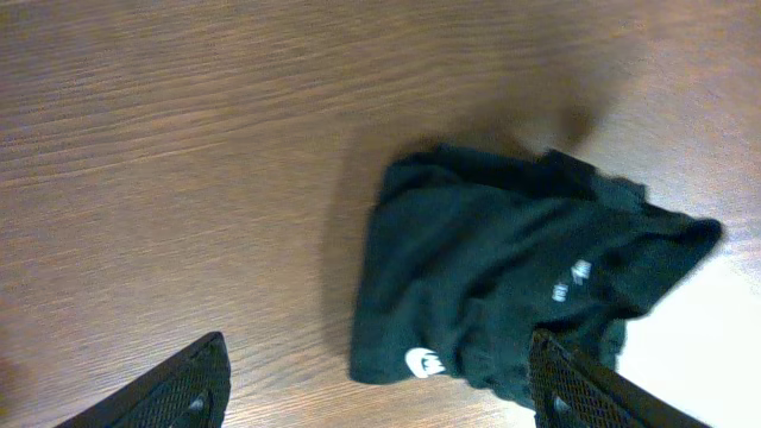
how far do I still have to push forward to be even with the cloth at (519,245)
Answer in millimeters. 110mm
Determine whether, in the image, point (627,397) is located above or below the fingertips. below
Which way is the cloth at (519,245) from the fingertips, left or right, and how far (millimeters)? right 75mm
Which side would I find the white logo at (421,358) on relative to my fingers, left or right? right
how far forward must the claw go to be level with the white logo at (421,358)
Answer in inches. 4.0in
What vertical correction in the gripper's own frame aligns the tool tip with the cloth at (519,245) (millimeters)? down 35mm
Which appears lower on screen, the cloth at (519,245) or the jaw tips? the jaw tips
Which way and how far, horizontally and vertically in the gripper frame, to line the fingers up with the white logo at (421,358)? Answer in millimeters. right 25mm; down 109mm
